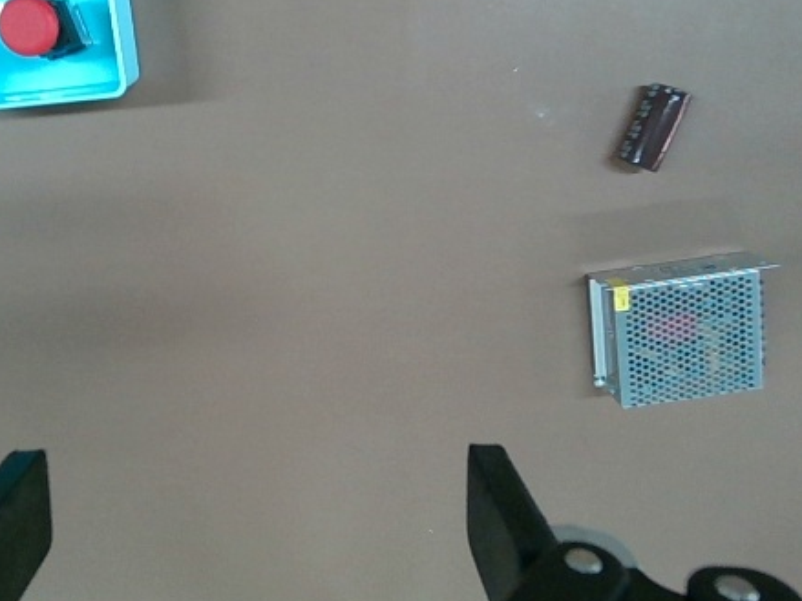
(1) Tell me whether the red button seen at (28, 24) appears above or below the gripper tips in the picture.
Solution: Above
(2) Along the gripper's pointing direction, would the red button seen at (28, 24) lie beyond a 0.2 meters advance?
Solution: Yes
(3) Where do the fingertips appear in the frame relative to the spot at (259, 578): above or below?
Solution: Above
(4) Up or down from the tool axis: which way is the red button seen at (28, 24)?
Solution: up
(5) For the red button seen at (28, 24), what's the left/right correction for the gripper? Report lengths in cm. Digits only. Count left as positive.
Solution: 17
